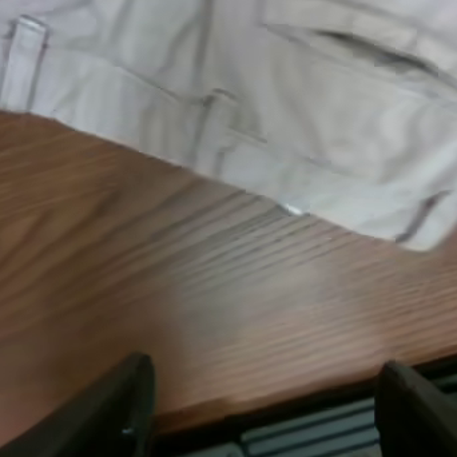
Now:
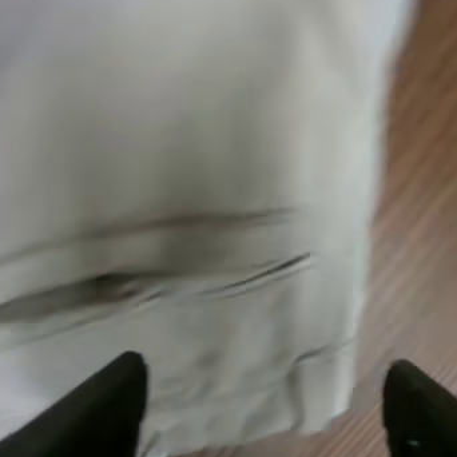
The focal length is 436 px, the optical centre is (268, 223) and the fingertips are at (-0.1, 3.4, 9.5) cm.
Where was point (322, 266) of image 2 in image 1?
out of view
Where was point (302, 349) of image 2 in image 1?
out of view
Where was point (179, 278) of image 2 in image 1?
[443, 88]
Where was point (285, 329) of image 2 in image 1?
out of view
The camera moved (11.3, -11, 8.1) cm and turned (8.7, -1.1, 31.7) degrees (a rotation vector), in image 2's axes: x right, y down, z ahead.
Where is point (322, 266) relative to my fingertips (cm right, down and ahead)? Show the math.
Match in image 1: out of view, so can't triangulate
Depth ≈ 19.6 cm
Right of the camera = (x - centre x) × depth / focal length = (322 - 268) × 19.6 / 436 = 2.4 cm
Down from the camera = (y - centre y) × depth / focal length = (266 - 223) × 19.6 / 436 = 1.9 cm
From the fingertips = (right, down, depth) - fingertips = (2.4, 1.9, 19.6) - (-0.1, 3.4, 9.5) = (2.5, -1.5, 10.1) cm
Between the fingers? no
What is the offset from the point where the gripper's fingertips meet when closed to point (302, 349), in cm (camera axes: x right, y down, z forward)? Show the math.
Match in image 1: out of view, so can't triangulate
Depth ≈ 20.2 cm
Right of the camera = (x - centre x) × depth / focal length = (302 - 268) × 20.2 / 436 = 1.6 cm
Down from the camera = (y - centre y) × depth / focal length = (349 - 223) × 20.2 / 436 = 5.8 cm
From the fingertips = (right, down, depth) - fingertips = (1.6, 5.8, 20.2) - (-0.1, 3.4, 9.5) = (1.7, 2.4, 10.7) cm
Between the fingers? no
